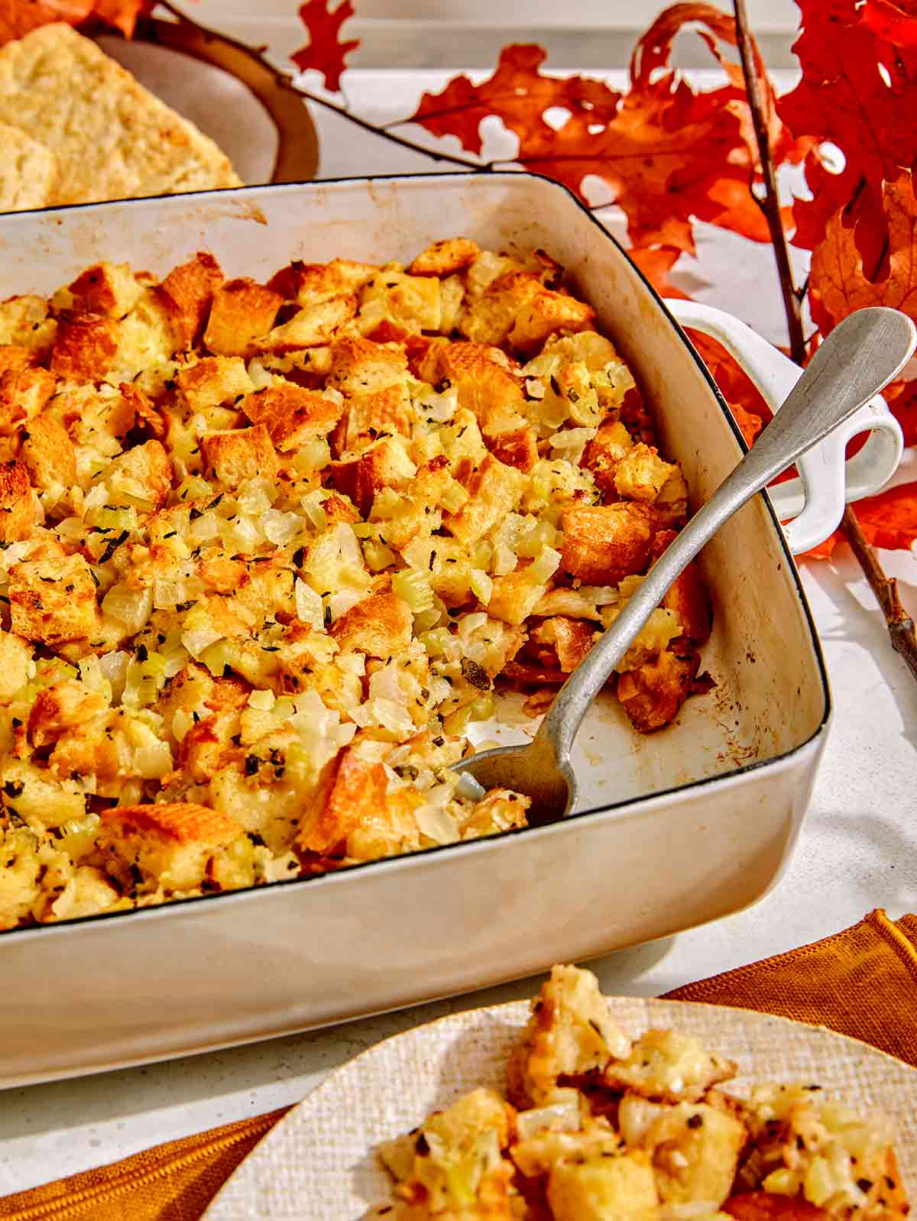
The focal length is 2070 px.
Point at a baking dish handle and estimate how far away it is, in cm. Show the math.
Location: (827, 458)
Edge pixels: (698, 302), (853, 500)
Size in the image = sqrt((853 - 698)^2 + (500 - 302)^2) = 251 px
Real size ≈ 7.7 cm
Distance = focal length * real size / size in the image = 2070 * 7.7 / 251 = 63.5 cm
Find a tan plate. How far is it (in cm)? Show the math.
Location: (225, 97)
Edge pixels: (137, 28), (315, 165)
Size in the image = sqrt((315 - 137)^2 + (165 - 28)^2) = 225 px
Real size ≈ 9.2 cm
Distance = focal length * real size / size in the image = 2070 * 9.2 / 225 = 84.6 cm
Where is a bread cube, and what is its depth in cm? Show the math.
Location: (166, 841)
Edge pixels: (99, 841), (242, 837)
Size in the image = sqrt((242 - 99)^2 + (841 - 837)^2) = 143 px
Real size ≈ 3.7 cm
Distance = focal length * real size / size in the image = 2070 * 3.7 / 143 = 53.6 cm
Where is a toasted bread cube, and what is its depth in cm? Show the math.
Location: (563, 1037)
Edge pixels: (519, 1106), (597, 980)
Size in the image = sqrt((597 - 519)^2 + (1106 - 980)^2) = 148 px
Real size ≈ 3.7 cm
Distance = focal length * real size / size in the image = 2070 * 3.7 / 148 = 51.8 cm
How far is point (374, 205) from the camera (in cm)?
73.0
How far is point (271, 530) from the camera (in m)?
0.65
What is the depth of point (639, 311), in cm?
68.6
